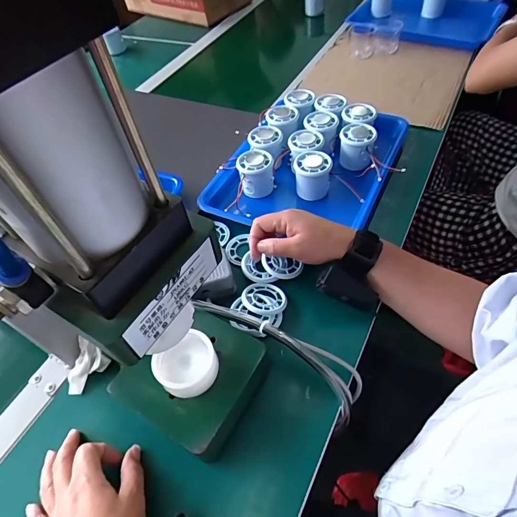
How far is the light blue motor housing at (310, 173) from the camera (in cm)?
56.5
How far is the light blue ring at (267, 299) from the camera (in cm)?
45.8
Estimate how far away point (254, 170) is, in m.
0.552
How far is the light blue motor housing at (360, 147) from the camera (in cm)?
59.9
